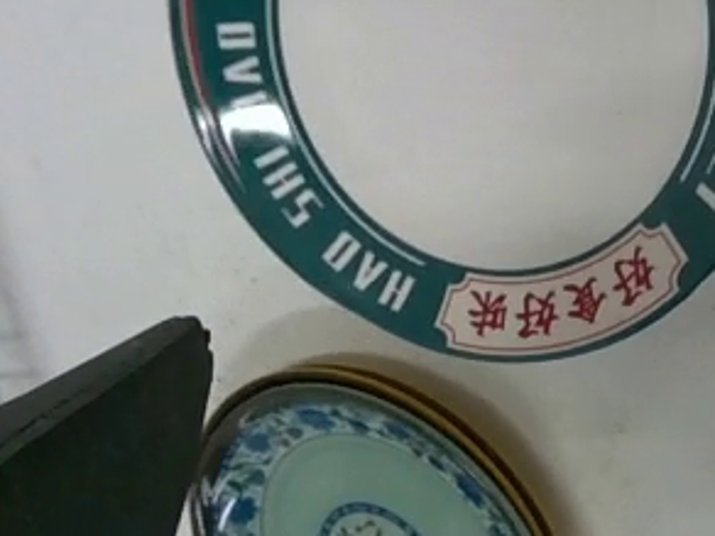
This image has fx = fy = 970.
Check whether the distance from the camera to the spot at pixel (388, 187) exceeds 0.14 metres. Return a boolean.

True

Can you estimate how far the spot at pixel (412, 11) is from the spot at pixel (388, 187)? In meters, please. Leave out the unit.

0.055

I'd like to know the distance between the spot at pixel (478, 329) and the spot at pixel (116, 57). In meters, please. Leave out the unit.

0.172

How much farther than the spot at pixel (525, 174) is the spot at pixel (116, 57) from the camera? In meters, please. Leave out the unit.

0.093

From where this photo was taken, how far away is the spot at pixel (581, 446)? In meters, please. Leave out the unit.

0.301

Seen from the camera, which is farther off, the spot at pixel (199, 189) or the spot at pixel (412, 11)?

spot at pixel (199, 189)

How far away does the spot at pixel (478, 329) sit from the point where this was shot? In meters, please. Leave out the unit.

0.299

